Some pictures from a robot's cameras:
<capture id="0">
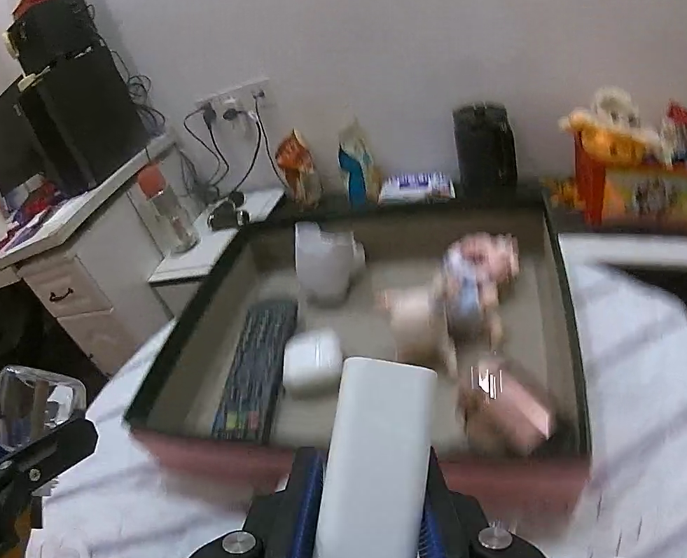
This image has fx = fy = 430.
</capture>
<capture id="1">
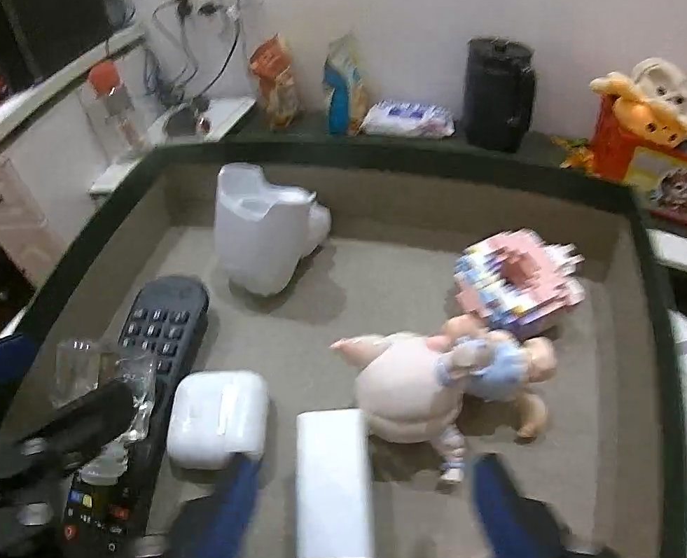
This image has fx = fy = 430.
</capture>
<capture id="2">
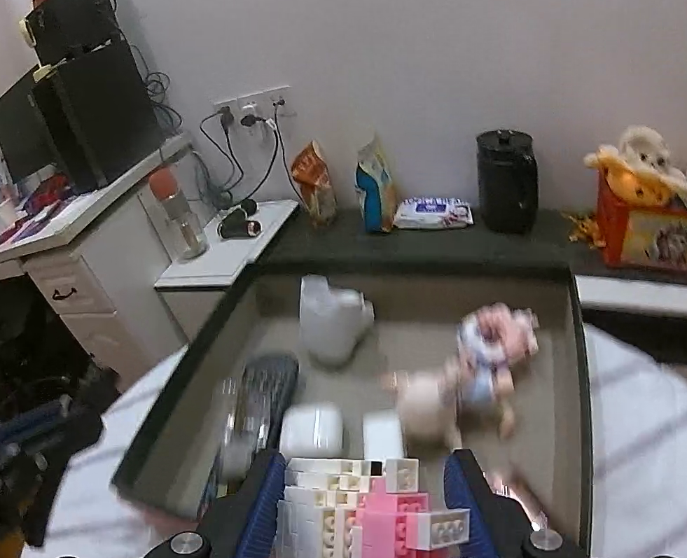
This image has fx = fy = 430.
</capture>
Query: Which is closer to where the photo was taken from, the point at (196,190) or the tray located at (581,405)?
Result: The tray located at (581,405).
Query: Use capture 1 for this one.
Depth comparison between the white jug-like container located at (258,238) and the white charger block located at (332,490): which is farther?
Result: The white jug-like container.
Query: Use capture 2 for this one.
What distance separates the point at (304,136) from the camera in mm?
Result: About 1149 mm.
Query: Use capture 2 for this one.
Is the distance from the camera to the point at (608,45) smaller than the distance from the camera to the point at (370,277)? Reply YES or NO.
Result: NO.
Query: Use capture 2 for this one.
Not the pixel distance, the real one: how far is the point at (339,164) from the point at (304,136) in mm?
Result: About 125 mm.
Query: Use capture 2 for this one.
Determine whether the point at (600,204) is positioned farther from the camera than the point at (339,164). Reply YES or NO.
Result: NO.
